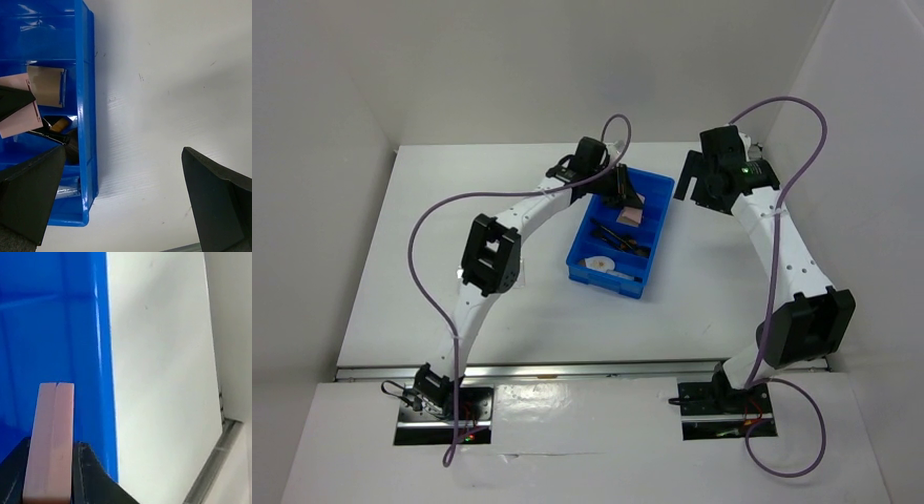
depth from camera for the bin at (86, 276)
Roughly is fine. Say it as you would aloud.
nineteen centimetres
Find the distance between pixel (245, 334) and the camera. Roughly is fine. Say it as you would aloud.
sixty centimetres
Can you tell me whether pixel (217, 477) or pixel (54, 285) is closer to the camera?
pixel (54, 285)
